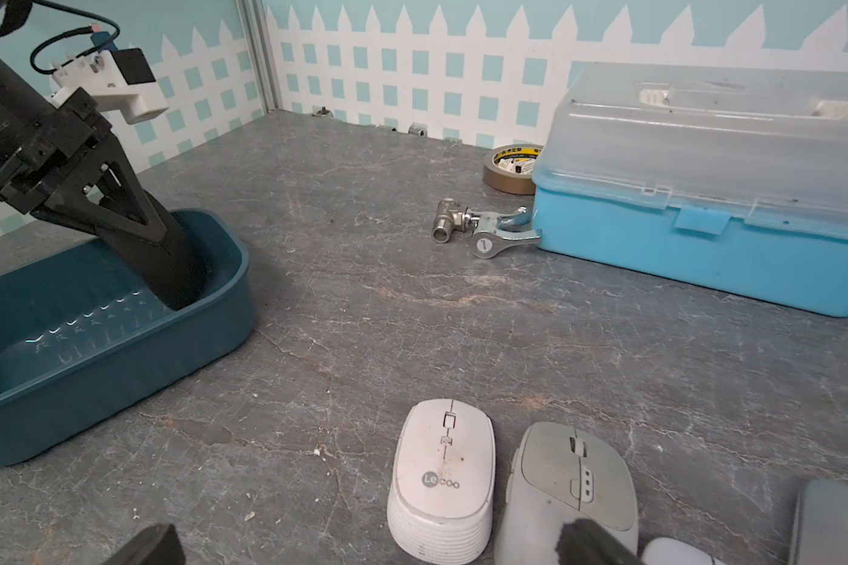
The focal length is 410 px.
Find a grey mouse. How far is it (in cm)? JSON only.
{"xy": [844, 559], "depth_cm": 19.8}
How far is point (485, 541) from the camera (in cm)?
22.0
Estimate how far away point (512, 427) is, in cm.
28.0
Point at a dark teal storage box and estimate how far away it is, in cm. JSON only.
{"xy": [57, 342], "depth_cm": 38.5}
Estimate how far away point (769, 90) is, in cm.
32.7
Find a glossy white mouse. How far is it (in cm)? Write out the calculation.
Position in the image: (444, 455)
Edge pixels: (437, 563), (445, 399)
Apparent size = sqrt((445 - 437)^2 + (563 - 399)^2) = 164 px
True size ≈ 9.6 cm
Depth = focal length * true size / apparent size = 410 * 9.6 / 164 = 24.0 cm
